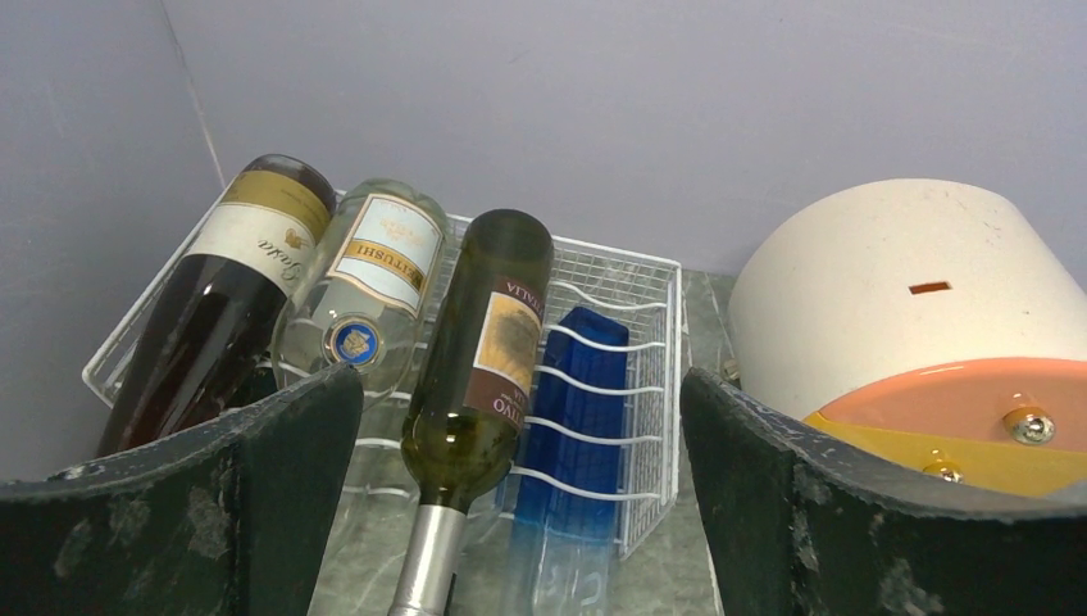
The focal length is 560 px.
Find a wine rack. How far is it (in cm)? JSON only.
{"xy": [590, 275], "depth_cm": 51.0}
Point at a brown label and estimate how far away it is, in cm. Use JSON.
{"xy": [500, 384], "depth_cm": 34.0}
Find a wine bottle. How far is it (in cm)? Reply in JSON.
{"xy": [469, 398], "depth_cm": 32.8}
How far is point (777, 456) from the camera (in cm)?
8.7
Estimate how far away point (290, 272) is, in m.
0.38
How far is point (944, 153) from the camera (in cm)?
53.0
